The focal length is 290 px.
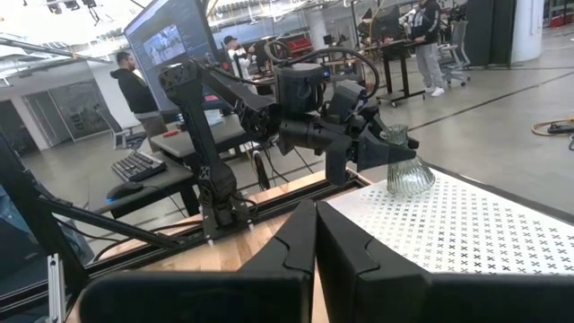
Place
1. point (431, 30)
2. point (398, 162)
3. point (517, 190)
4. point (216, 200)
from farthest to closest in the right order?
point (431, 30)
point (517, 190)
point (216, 200)
point (398, 162)

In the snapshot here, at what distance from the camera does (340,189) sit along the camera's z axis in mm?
810

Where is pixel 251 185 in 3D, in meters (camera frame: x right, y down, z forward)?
(-0.381, 0.247, 3.071)

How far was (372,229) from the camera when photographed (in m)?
0.376

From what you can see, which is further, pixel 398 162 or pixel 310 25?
pixel 310 25

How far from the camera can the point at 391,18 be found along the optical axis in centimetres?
430.4

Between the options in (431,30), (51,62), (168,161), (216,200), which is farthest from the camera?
(51,62)

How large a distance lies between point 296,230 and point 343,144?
328mm

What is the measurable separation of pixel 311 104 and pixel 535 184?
2338 millimetres

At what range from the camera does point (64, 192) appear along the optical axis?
321.0 centimetres

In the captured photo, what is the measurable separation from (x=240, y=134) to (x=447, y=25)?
4950mm

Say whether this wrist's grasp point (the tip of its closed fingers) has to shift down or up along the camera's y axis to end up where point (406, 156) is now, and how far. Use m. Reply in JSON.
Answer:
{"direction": "up", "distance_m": 0.026}

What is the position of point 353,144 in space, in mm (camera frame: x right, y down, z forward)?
(90, -24, 401)

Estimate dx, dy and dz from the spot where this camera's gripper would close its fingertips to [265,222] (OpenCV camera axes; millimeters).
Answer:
(-70, 137, 648)

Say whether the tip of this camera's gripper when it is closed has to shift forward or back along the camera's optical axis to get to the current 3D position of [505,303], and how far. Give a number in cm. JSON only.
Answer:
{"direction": "back", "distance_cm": 7.3}

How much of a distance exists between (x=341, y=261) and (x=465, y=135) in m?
3.517

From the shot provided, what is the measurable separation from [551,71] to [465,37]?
4.453 ft

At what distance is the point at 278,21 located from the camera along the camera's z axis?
501.0 cm

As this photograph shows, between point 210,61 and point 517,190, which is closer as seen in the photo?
point 210,61

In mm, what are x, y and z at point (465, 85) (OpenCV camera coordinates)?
(2868, -1230, 4706)

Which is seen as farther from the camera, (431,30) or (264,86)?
(431,30)

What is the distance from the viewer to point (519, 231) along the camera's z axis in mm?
310

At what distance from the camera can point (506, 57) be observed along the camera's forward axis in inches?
188.52

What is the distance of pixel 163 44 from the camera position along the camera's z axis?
114.6cm

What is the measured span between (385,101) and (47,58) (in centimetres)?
541.9

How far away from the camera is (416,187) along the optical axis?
1.363 feet

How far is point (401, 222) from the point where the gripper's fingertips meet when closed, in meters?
0.302
